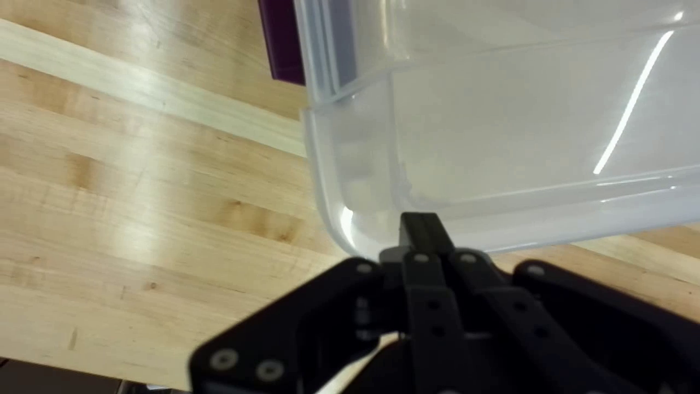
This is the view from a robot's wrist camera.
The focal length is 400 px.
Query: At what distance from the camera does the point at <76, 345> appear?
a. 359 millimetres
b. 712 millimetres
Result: a.
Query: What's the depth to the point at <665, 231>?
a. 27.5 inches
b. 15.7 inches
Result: b.
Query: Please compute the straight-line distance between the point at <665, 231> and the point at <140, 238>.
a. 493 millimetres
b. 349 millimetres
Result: a.
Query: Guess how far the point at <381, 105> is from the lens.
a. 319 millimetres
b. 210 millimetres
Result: a.
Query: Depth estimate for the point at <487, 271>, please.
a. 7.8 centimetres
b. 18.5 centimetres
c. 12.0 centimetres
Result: c.
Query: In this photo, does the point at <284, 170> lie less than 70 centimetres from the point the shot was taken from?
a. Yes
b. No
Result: a.
